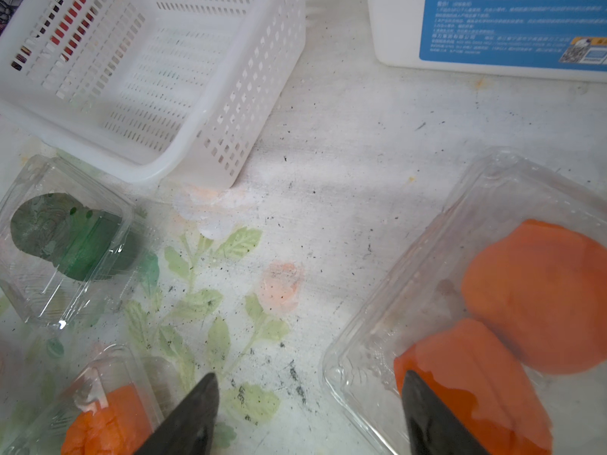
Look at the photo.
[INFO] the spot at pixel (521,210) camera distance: 194 millimetres
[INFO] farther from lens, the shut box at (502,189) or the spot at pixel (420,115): the spot at pixel (420,115)
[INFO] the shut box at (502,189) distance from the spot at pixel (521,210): 21 millimetres
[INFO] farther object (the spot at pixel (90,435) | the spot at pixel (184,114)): the spot at pixel (184,114)
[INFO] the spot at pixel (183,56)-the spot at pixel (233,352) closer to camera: the spot at pixel (233,352)
